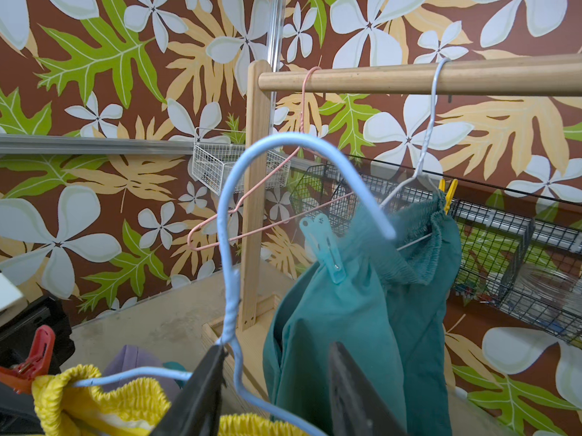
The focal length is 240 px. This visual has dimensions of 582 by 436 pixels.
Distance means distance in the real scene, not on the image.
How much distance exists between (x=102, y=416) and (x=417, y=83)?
38.8 cm

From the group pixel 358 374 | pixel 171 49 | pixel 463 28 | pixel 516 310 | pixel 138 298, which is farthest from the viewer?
pixel 138 298

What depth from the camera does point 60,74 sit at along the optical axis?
443mm

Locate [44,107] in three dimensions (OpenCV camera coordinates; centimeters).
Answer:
(-47.8, -20.0, 44.0)

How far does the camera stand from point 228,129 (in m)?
0.769

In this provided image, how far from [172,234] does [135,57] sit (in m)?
0.440

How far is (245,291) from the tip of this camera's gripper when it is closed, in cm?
51.6

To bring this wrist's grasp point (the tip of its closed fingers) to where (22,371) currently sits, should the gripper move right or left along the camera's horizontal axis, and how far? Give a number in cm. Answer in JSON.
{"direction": "left", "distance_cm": 18.1}

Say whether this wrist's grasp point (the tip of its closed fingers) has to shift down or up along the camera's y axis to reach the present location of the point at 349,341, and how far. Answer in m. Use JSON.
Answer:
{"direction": "down", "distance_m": 0.039}

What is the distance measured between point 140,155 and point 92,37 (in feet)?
0.759

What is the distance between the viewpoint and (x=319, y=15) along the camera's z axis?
679 mm

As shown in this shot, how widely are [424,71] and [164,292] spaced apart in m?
0.840

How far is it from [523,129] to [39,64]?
2.907 feet

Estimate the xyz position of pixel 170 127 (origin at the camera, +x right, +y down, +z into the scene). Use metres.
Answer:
(-0.322, -0.225, 0.631)

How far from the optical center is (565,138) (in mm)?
437

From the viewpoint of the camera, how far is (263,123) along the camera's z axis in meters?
0.470

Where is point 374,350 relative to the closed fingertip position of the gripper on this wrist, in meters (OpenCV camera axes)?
(0.071, 0.046, 0.102)

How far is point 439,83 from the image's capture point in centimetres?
25.7

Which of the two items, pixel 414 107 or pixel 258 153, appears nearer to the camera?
pixel 258 153

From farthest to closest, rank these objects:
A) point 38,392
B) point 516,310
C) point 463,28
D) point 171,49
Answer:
1. point 171,49
2. point 463,28
3. point 516,310
4. point 38,392

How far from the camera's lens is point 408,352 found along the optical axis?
43.2cm

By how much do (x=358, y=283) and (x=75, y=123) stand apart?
62.4cm

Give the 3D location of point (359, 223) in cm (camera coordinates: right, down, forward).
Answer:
(5.8, 0.4, 21.7)

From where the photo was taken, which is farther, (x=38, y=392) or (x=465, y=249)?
(x=465, y=249)

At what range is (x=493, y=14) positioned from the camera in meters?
0.463

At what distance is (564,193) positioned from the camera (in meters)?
0.449
